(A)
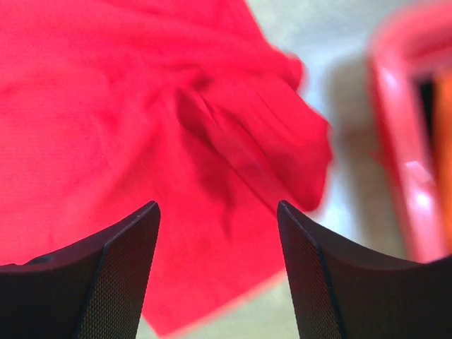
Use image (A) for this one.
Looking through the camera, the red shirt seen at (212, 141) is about 8.6 inches away.
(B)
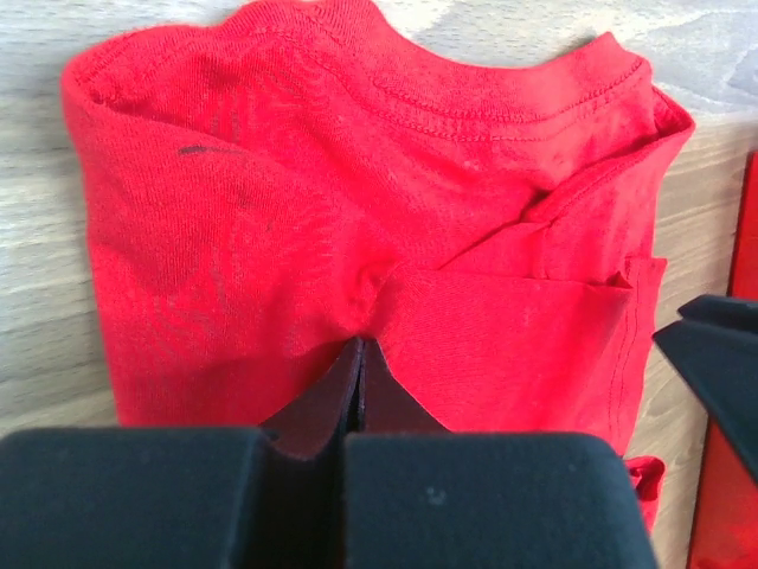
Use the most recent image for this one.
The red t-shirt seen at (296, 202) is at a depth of 4.9 inches.
